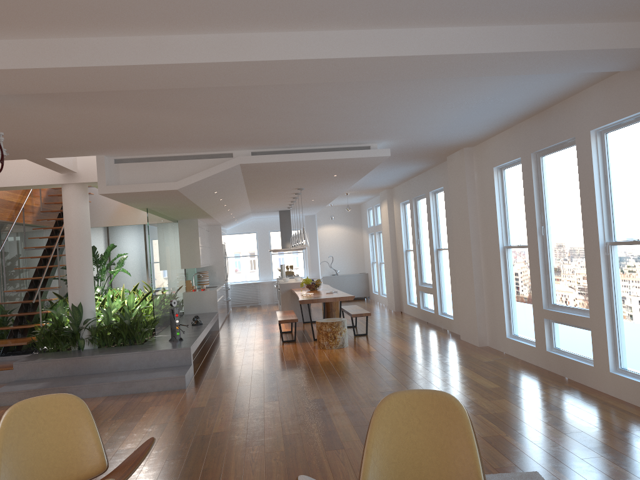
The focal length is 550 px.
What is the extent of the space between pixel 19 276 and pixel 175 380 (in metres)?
4.71

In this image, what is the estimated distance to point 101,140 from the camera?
5589 millimetres

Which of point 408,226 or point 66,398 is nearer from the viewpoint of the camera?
point 66,398

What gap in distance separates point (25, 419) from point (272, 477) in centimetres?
152

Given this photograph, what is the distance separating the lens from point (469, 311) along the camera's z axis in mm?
7739

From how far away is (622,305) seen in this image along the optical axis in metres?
4.74

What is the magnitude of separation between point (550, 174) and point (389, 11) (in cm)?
328

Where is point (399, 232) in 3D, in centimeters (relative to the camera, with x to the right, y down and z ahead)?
(170, -15, 1189)

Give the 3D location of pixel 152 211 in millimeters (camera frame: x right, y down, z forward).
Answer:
(-2598, -442, 8614)

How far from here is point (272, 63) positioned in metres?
3.45

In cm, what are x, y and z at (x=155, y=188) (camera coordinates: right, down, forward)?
(-189, -59, 637)

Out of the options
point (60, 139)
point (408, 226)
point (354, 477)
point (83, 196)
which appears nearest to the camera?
point (354, 477)

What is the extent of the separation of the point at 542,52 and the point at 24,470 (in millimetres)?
3900

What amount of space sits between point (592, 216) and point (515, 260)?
5.91ft

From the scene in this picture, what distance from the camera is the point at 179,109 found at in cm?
464

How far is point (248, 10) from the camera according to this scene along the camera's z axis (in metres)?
3.07

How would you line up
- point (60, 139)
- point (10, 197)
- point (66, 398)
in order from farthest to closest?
point (10, 197), point (60, 139), point (66, 398)

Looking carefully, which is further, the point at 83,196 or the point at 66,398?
the point at 83,196

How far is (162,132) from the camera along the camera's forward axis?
5.42 meters

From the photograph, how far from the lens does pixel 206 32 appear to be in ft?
10.9

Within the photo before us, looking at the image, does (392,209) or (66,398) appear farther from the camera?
(392,209)

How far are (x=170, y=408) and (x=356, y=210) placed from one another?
11251 millimetres

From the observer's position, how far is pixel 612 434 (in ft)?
12.9
